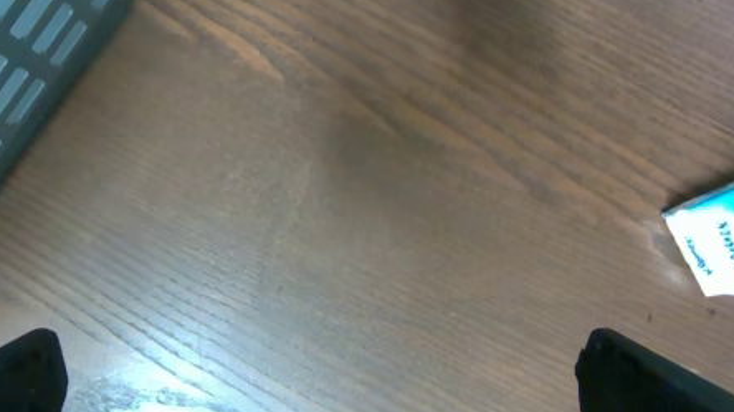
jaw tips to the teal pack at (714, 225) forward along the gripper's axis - 18.7cm.
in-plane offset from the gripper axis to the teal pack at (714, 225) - Right by 22.6cm, down by 8.8cm.
